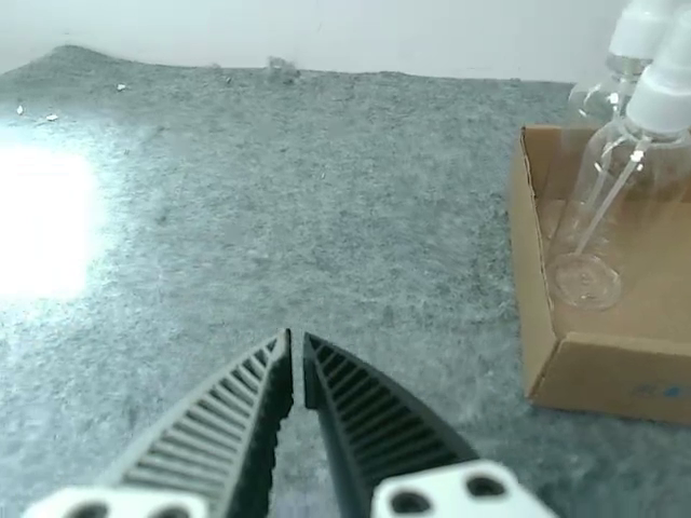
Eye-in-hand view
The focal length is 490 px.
dist the spot at (553, 246) to the spot at (645, 81)?
A: 7.0 cm B: 11.4 cm
Answer: B
Measure the spot at (122, 141) to the spot at (120, 18), straight line.
A: 7.5 cm B: 34.4 cm C: 16.0 cm D: 3.5 cm
Answer: C
Compare the spot at (627, 137) with the spot at (122, 141): which one is closer to the camera?
A: the spot at (122, 141) B: the spot at (627, 137)
Answer: B
What's the range from the camera to the spot at (367, 494)?
A: 0.8 cm B: 7.8 cm C: 1.7 cm D: 3.7 cm
Answer: B
